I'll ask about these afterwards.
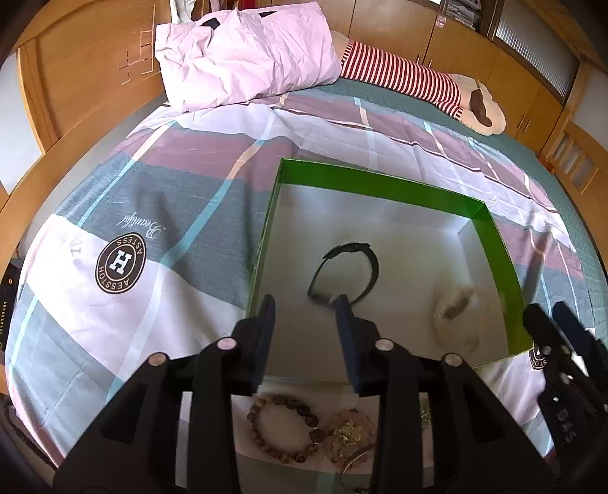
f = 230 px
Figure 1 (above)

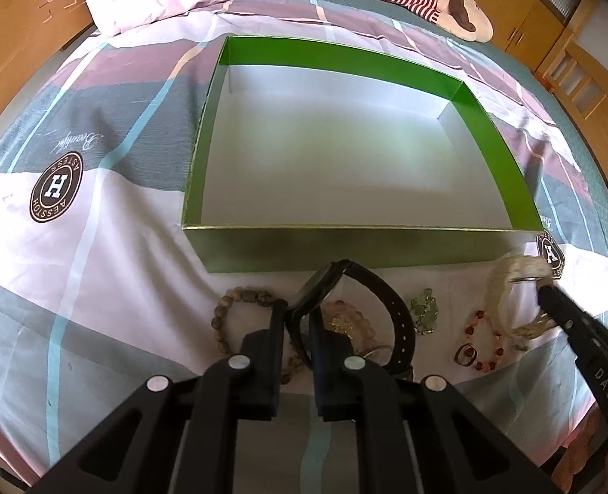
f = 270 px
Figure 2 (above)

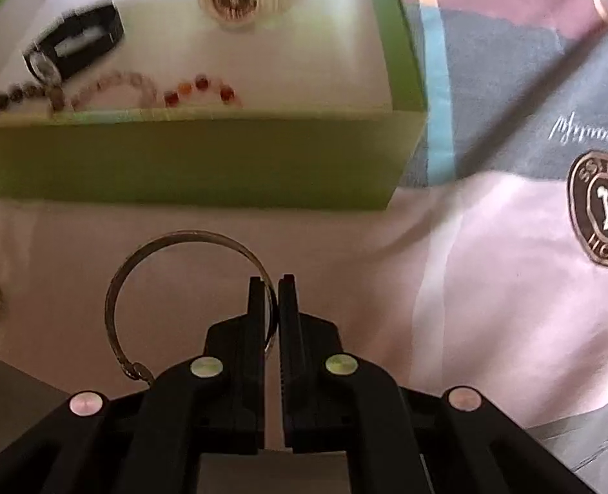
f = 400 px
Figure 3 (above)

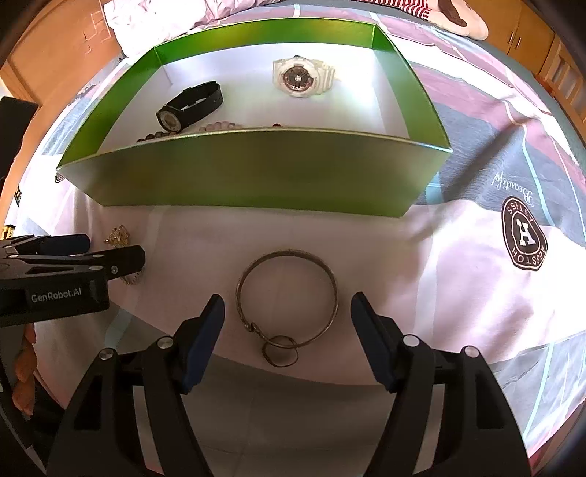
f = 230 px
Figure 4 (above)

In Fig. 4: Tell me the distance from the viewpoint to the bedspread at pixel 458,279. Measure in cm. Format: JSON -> {"estimate_cm": 12.8}
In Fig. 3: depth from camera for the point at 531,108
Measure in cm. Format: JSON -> {"estimate_cm": 20.5}
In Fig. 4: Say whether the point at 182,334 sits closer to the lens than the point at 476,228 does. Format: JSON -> {"estimate": true}
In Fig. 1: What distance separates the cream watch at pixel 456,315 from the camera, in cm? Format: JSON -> {"estimate_cm": 22.8}
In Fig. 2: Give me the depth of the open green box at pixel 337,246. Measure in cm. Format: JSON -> {"estimate_cm": 14.8}
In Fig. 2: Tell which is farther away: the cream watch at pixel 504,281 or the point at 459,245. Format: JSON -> {"estimate": "cream watch at pixel 504,281"}
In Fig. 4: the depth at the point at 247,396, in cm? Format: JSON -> {"estimate_cm": 11.4}
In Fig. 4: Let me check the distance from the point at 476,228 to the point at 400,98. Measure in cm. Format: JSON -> {"estimate_cm": 12.1}
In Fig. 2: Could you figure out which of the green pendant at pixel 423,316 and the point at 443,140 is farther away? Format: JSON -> {"estimate": "point at 443,140"}
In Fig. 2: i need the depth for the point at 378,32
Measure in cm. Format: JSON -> {"estimate_cm": 40.8}
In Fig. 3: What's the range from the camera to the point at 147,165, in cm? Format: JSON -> {"estimate_cm": 14.9}
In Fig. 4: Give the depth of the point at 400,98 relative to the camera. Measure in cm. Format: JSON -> {"estimate_cm": 13.2}
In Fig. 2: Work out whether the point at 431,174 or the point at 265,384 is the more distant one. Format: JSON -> {"estimate": "point at 431,174"}
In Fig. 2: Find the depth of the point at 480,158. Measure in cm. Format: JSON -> {"estimate_cm": 23.8}
